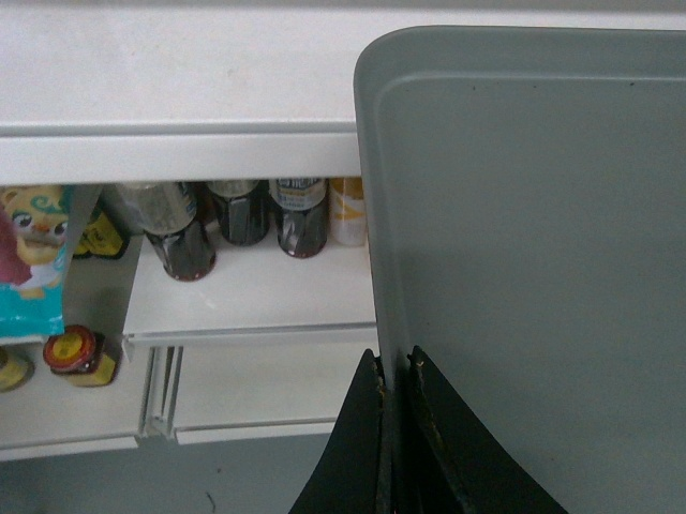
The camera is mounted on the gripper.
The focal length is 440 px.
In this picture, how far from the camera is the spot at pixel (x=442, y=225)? Maybe 5.0 in.
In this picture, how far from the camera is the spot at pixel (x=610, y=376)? Maybe 4.1 in.
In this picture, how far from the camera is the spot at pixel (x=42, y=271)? Maybe 17.6 in.
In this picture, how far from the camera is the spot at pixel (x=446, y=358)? Maybe 4.1 in.
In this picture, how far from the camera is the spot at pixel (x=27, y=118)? Maybe 10.3 in.
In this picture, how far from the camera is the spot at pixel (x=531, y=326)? Maybe 4.4 in.
